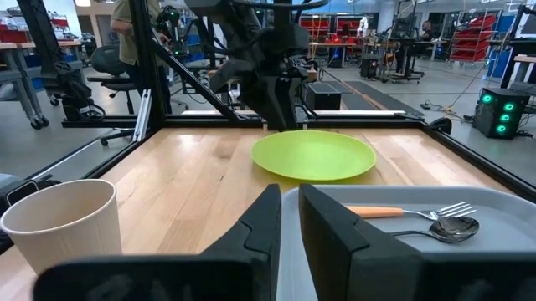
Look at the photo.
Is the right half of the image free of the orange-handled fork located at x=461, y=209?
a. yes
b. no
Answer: b.
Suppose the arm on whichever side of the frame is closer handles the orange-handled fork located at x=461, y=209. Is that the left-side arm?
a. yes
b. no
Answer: b.
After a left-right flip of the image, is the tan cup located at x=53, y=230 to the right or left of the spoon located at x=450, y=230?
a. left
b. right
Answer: b.
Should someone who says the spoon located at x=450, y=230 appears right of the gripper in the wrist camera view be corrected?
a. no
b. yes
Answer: a.
